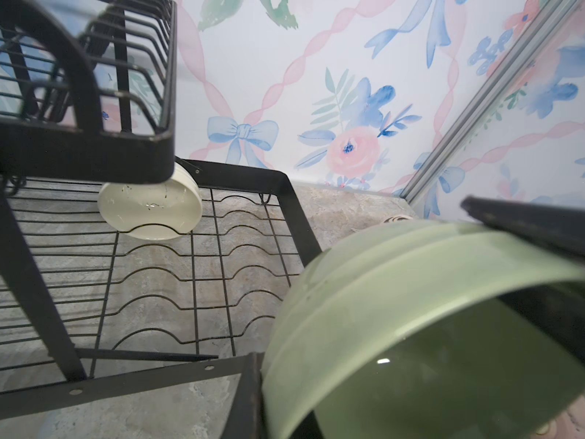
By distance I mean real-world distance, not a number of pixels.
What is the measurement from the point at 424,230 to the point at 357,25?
47.3cm

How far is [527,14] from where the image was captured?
0.506 meters

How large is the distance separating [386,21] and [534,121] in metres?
0.354

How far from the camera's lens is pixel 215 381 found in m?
0.250

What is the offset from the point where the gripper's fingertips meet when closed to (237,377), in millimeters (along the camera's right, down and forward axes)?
(-53, 109, 166)

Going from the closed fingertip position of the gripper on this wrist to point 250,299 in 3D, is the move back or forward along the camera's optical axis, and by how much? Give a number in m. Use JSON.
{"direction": "forward", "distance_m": 0.230}

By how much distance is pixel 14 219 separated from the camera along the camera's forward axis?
3.11 inches

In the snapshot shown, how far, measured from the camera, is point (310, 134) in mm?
537

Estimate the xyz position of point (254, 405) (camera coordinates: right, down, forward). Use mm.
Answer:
(-11, 48, 66)

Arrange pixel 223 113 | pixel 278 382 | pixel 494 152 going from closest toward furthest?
pixel 278 382
pixel 223 113
pixel 494 152

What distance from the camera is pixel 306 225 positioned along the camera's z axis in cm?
38.3

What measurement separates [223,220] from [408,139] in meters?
0.489

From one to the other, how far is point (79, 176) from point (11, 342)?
262 mm

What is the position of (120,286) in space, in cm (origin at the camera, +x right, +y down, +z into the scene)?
(-20.4, 7.5, 27.4)

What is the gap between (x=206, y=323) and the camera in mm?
283

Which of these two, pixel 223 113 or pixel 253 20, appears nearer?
pixel 253 20

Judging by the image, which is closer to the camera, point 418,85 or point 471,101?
point 418,85

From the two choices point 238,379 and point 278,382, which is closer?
point 278,382

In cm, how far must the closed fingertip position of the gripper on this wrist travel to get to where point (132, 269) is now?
27.8

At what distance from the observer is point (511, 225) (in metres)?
0.072

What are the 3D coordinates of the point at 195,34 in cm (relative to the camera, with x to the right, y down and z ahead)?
(-14.8, -26.3, 36.7)

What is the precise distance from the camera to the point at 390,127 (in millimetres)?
586

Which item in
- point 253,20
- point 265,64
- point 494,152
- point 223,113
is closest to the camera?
point 253,20

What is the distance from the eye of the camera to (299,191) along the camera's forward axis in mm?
547

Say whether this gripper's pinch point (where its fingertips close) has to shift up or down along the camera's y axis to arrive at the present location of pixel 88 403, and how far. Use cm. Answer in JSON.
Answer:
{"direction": "down", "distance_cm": 10.2}

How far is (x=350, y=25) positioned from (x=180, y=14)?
272 mm

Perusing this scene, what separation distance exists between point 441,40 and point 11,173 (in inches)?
24.91
